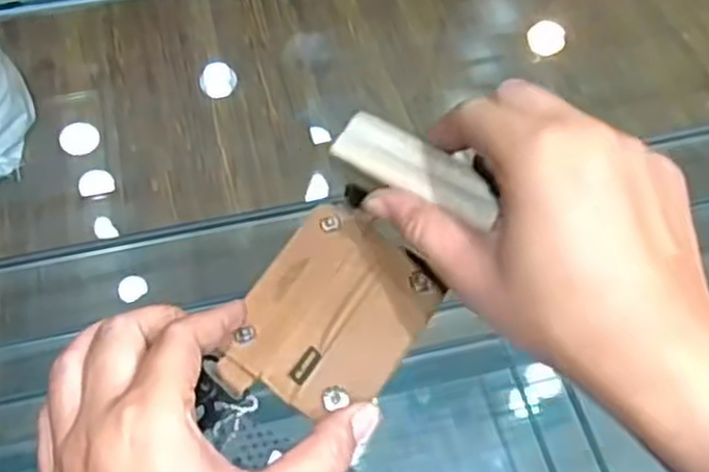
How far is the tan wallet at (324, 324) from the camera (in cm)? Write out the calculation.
Endpoints: (360, 211), (231, 396)
Physical size ≈ 11.3 cm
Apparent size = √((360 - 231)² + (396 - 211)²) = 226 px
Focal length ≈ 780 px
Distance from the camera = focal length × physical size / apparent size = 780 × 11.3 / 226 = 39.0 cm
